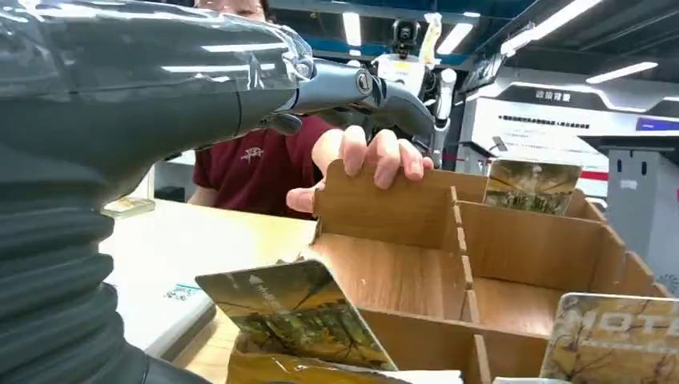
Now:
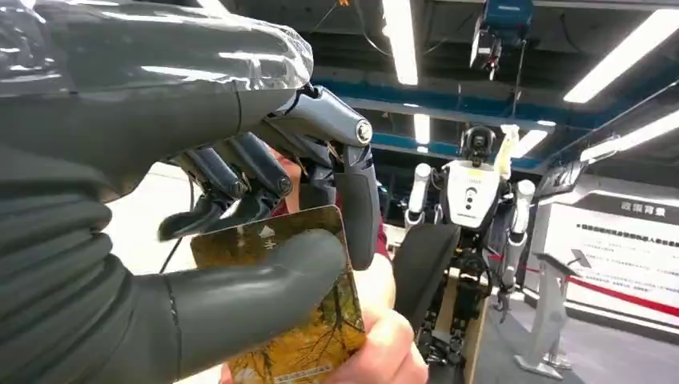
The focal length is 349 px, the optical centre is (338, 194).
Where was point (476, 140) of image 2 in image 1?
[402, 32]
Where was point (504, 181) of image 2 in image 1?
[428, 71]
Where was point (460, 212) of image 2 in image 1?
hidden
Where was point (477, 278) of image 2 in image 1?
hidden
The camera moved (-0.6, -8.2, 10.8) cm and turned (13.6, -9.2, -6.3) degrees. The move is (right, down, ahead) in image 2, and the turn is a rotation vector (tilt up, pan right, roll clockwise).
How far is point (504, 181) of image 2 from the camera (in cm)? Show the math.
Match in image 1: (428, 71)
Lens distortion: small
Without the rotation = (428, 71) rotated by (-13.6, 9.2, 6.3) degrees = (493, 168)
Shift in y = 168 − 181 = -13 px
Pixels from centre = 168 − 194 = -26 px
Depth = (focal length × move down − pixels from centre × move ahead) / shift = (349 × (-8.2) − (-26) × 10.8) / (-13) = (-2861.8 − (-280.8)) / (-13) = -2581 / (-13) = 198.5 cm
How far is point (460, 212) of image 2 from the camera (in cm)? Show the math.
Match in image 1: hidden, so can't triangulate
Depth ≈ 197.7 cm
